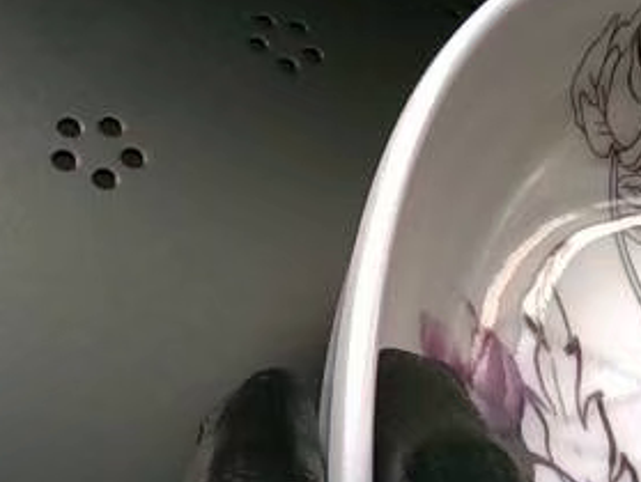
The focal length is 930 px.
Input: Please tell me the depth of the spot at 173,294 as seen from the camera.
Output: ~15.2 centimeters
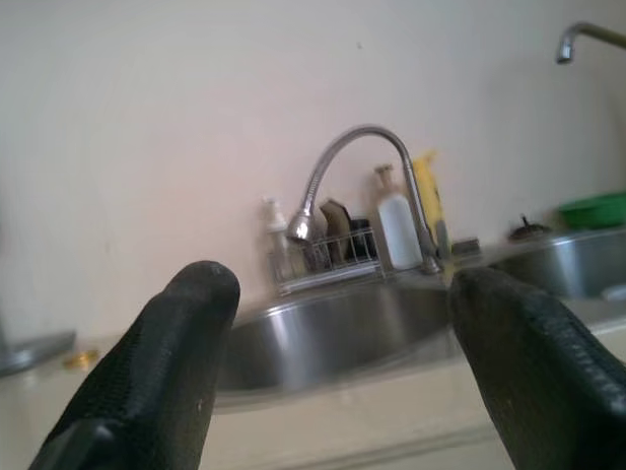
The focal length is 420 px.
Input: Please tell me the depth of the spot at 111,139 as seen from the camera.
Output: ~84.5 centimeters
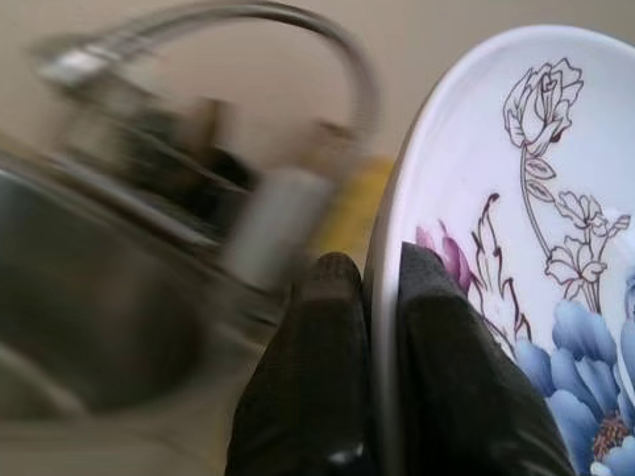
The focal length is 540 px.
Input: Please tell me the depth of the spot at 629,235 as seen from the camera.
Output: ~16.8 centimeters
